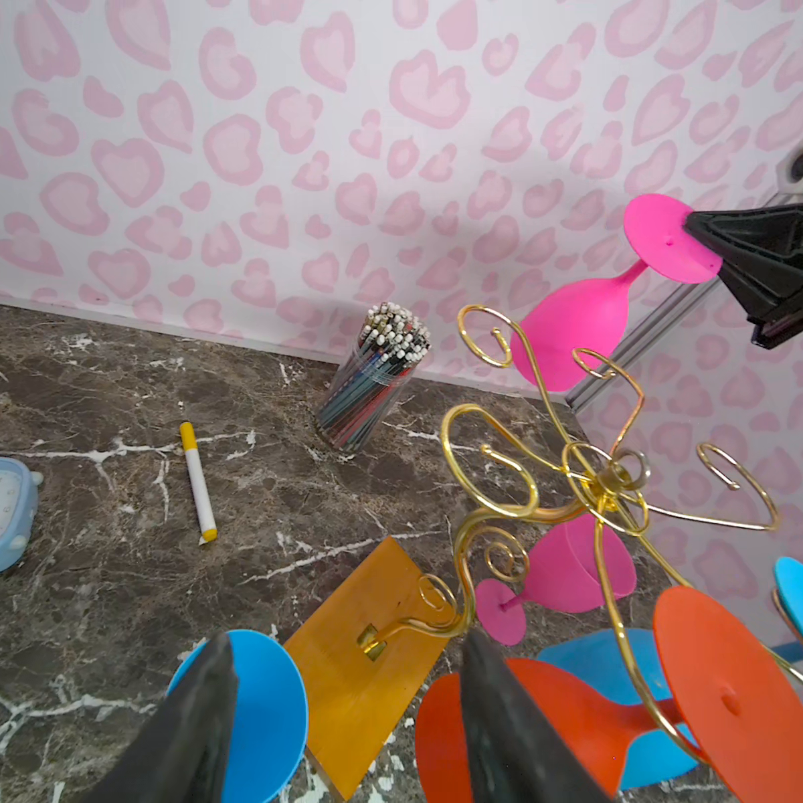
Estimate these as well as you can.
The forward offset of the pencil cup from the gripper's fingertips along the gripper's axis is forty-two centimetres.
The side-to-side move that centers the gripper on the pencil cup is four centimetres to the right.
